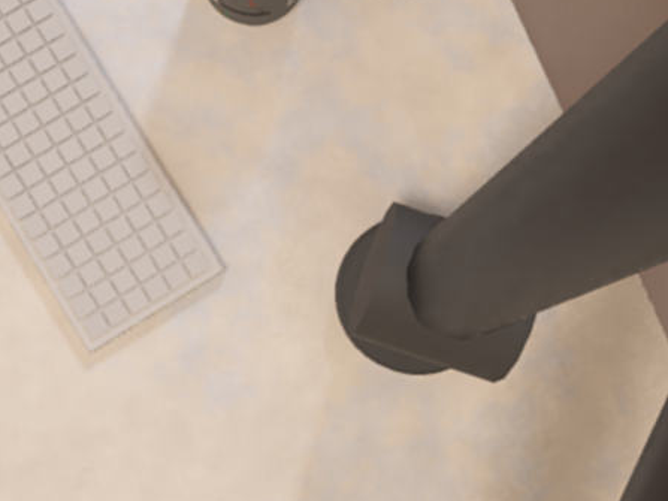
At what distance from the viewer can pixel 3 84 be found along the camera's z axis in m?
0.776

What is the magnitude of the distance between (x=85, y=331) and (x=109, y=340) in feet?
0.068

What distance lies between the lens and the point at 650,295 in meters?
1.273

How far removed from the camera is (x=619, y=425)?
832 mm

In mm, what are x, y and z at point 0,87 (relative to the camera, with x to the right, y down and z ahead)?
(-273, -134, 776)

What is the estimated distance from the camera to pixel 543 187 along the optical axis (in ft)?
1.325

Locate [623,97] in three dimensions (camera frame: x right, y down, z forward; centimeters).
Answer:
(9.9, -5.2, 33.0)

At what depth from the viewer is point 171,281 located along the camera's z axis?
78.2 cm

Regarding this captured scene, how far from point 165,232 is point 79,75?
0.147 m

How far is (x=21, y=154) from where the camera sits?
0.774 m

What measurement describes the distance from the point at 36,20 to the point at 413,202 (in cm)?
35.0

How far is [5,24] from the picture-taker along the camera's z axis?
2.555 ft

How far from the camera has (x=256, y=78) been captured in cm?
81.5
